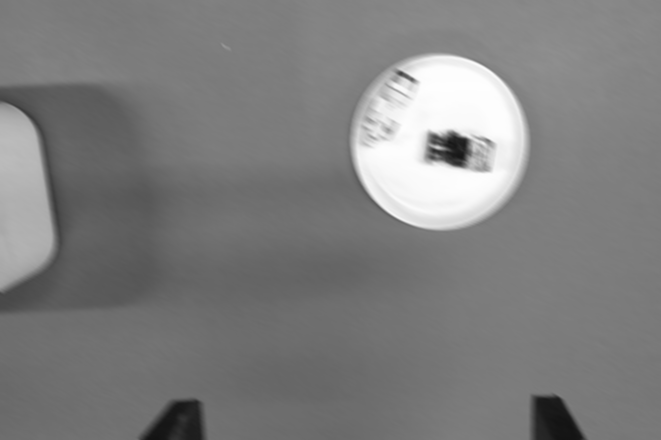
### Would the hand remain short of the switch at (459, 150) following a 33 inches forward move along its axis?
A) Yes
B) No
B)

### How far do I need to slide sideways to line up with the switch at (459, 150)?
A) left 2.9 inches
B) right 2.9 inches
B)

